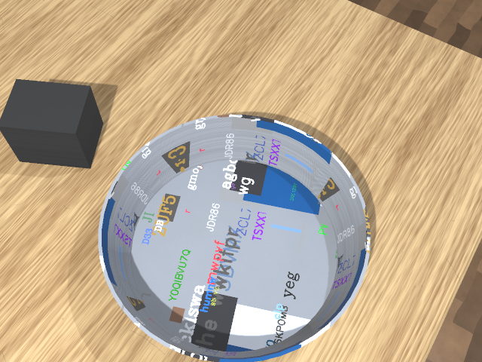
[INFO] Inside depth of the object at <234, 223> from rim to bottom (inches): 1.2
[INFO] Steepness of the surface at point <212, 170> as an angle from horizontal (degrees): 0
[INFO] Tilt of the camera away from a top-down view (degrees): 30
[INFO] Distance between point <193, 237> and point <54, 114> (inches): 4.2
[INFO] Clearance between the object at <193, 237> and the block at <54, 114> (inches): 1.4
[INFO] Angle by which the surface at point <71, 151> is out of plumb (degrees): 0
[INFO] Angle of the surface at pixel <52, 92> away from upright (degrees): 90
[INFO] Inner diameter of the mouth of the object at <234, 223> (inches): 5.4
